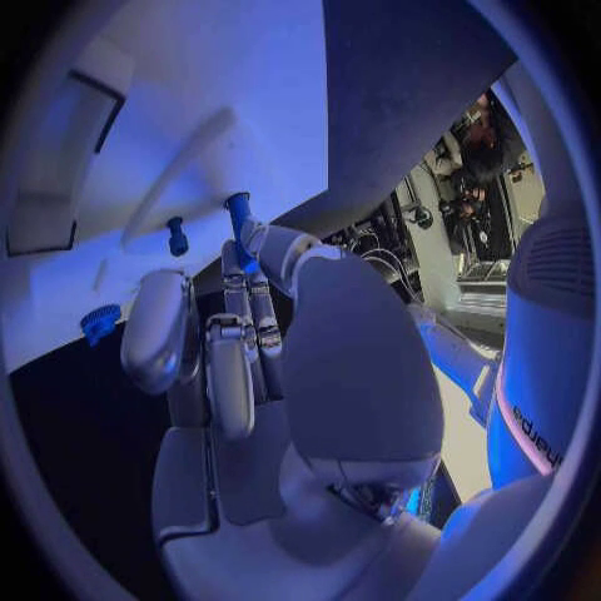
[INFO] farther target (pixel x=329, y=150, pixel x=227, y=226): Pixel x=227, y=226.
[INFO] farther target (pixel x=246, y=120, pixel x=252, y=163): Pixel x=252, y=163.
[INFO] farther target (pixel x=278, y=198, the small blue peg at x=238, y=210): Pixel x=278, y=198.
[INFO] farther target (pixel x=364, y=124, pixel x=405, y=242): Pixel x=405, y=242.
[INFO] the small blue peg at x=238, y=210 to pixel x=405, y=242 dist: 60.1 cm.
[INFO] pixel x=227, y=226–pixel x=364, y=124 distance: 14.7 cm.
